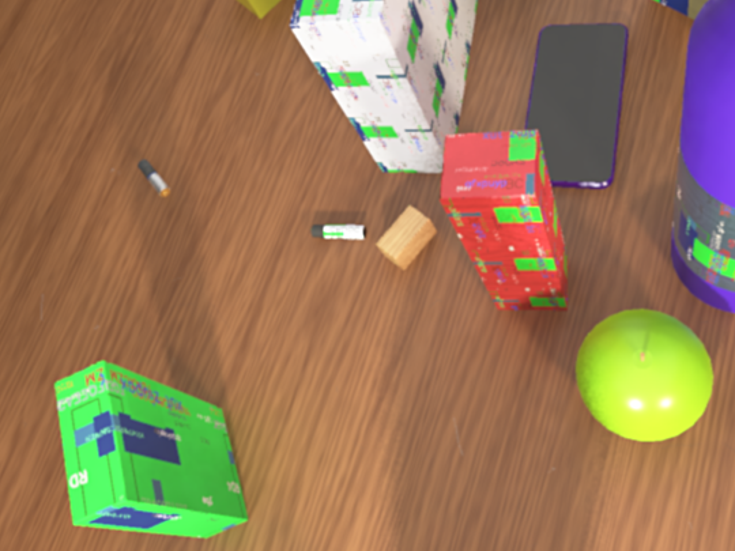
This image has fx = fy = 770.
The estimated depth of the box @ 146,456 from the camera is 47 cm.
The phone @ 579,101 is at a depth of 59 cm.
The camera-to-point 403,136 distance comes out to 56 cm.
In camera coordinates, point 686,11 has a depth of 59 cm.
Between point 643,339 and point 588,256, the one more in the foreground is point 643,339.
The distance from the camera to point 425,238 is 59 cm.
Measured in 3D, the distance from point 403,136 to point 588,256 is 16 cm.
